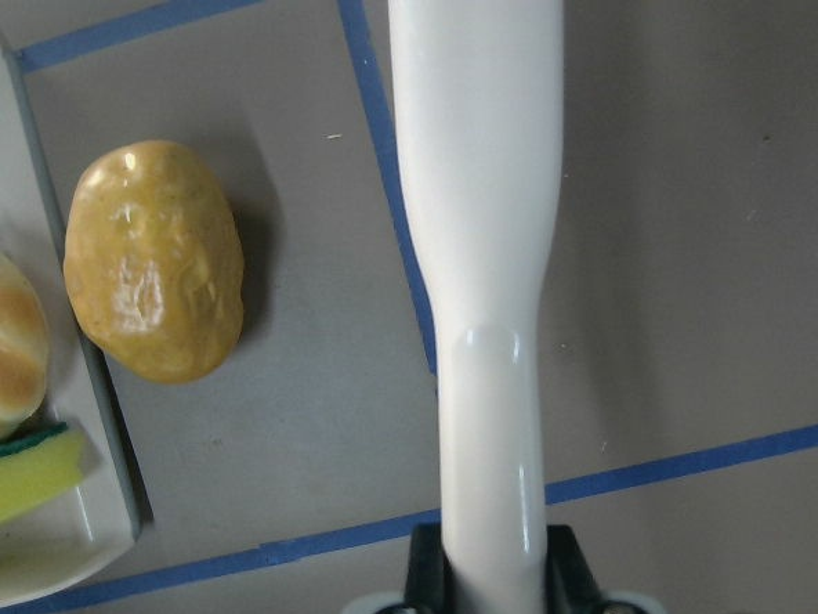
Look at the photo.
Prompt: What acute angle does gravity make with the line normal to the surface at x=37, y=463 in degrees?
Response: ~63°

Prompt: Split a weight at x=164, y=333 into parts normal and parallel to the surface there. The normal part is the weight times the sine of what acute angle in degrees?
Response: ~64°

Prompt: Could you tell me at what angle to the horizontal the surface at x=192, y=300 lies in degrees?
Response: ~42°

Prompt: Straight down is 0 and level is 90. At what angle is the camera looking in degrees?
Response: ~9°

